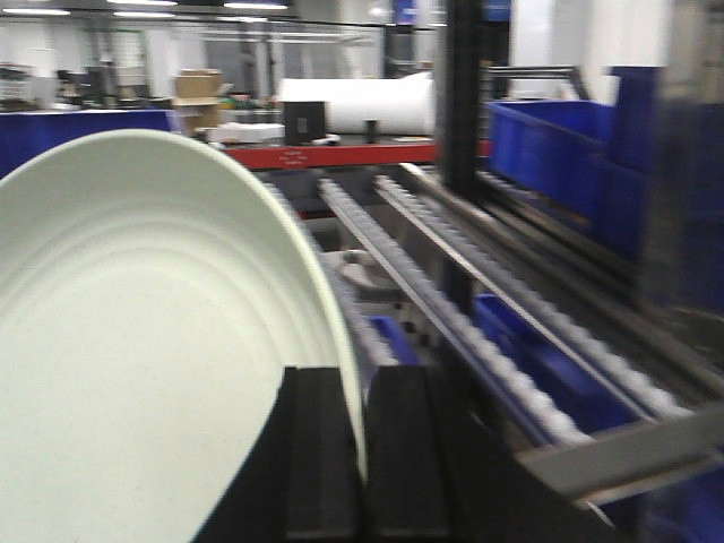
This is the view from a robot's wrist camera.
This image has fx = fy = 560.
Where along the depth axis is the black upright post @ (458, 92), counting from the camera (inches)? 47 inches
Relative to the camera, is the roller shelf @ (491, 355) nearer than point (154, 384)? no
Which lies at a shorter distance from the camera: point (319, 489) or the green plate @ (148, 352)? point (319, 489)
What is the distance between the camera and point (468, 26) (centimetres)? 112 centimetres
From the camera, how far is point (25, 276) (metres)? 0.19 metres
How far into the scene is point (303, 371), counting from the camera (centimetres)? 11 centimetres
